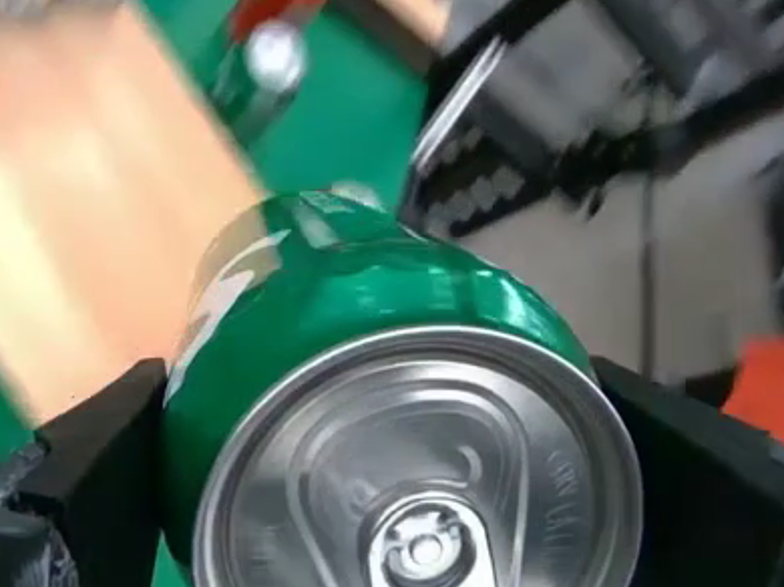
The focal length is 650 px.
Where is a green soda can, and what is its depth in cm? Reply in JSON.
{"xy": [401, 459], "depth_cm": 6.9}
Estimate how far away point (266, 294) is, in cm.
8.1
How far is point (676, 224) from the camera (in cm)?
293.6
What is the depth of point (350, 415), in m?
0.07
